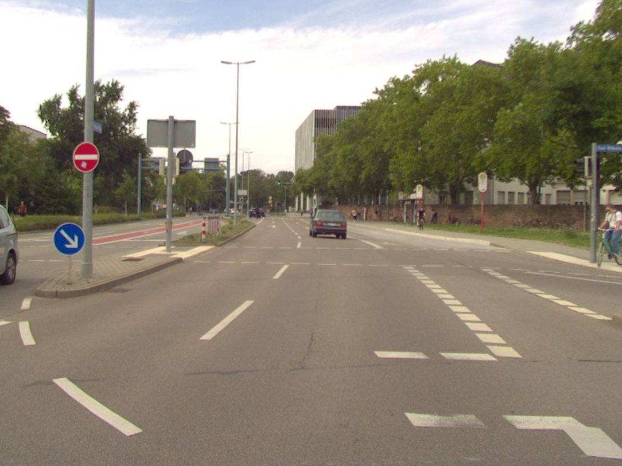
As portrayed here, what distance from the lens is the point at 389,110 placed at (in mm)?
73191

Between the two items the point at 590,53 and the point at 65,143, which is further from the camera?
the point at 65,143

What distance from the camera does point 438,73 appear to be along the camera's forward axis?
210 ft

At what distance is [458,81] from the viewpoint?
5698 cm

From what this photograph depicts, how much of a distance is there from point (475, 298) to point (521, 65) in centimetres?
4708

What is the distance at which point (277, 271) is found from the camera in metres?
13.7

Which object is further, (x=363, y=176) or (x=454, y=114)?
(x=363, y=176)

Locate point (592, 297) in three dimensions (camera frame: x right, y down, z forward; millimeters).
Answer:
(4709, 1038, 10808)

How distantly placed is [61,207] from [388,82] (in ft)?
142

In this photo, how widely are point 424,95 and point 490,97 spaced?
2128 cm

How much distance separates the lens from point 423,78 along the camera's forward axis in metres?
66.8

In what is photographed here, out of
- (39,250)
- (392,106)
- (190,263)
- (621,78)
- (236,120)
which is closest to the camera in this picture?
(190,263)

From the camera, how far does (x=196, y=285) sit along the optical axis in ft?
36.3

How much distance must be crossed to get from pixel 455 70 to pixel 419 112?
23.3ft

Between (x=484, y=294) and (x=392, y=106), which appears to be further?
(x=392, y=106)

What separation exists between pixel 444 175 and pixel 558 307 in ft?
202

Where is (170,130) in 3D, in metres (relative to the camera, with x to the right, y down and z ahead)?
(-4.78, -3.36, 18.81)

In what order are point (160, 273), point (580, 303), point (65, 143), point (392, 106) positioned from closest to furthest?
point (580, 303)
point (160, 273)
point (392, 106)
point (65, 143)

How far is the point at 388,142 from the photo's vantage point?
70.0m

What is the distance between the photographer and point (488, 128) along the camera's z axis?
188ft

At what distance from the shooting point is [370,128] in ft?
240

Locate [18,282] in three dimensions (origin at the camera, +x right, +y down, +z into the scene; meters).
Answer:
(-6.10, 1.04, 11.27)

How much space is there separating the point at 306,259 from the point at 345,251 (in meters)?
3.47
